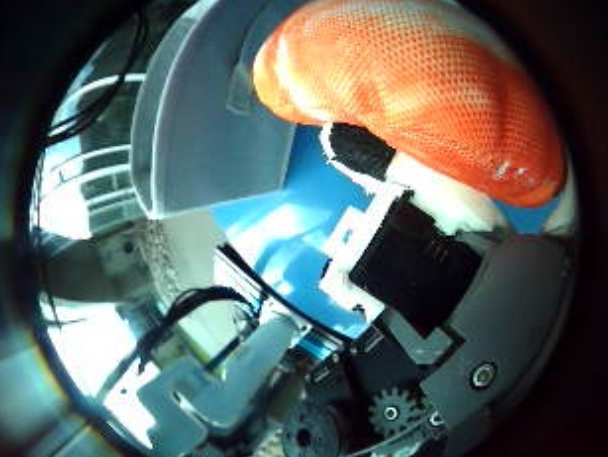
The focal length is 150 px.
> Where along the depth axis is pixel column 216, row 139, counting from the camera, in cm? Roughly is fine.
Roughly 9 centimeters from the viewpoint.
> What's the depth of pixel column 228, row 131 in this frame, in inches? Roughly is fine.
4 inches, roughly.
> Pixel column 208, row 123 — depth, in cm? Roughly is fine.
That's 8 centimeters.
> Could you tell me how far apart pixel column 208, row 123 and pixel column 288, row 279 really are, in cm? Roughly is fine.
~24 centimeters
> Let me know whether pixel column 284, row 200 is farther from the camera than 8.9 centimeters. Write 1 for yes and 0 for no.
1
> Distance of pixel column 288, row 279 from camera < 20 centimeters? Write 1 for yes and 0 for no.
0
